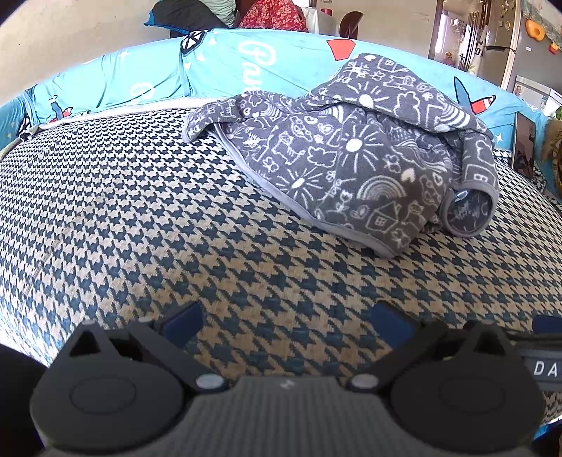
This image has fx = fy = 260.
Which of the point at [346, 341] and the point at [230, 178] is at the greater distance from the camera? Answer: the point at [230, 178]
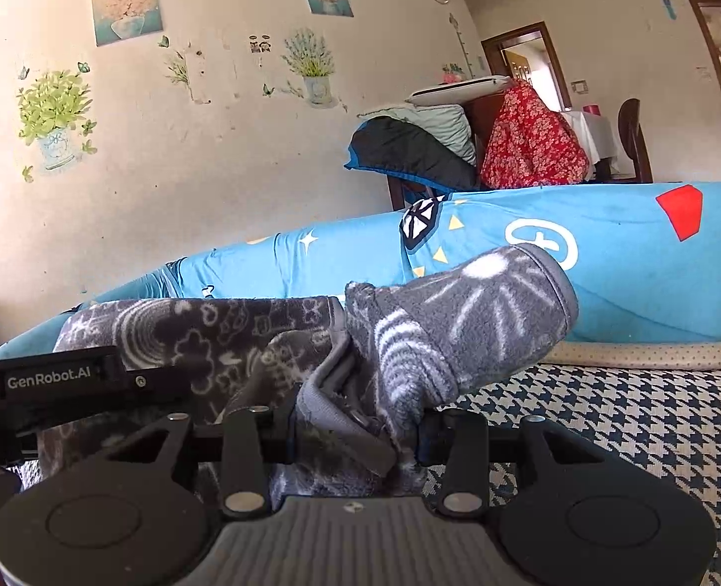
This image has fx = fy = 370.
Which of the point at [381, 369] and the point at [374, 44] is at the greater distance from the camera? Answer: the point at [374, 44]
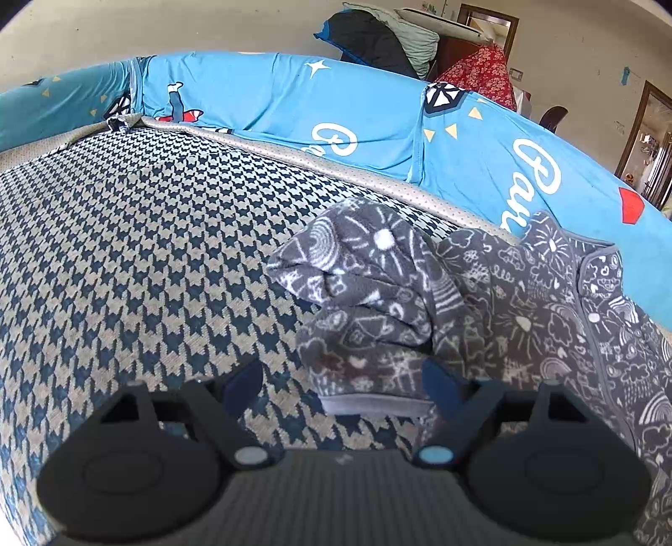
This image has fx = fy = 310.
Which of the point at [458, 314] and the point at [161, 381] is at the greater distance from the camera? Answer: the point at [458, 314]
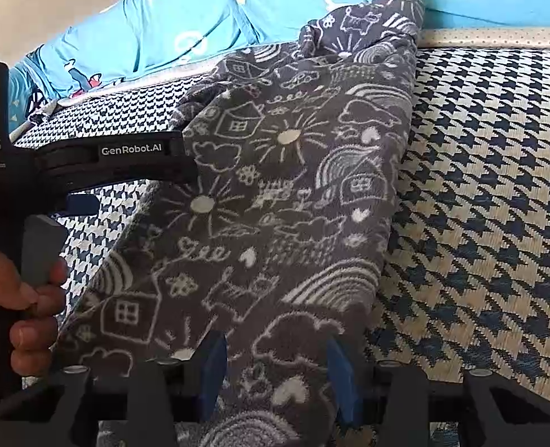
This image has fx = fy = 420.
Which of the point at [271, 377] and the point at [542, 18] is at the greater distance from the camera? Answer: the point at [542, 18]
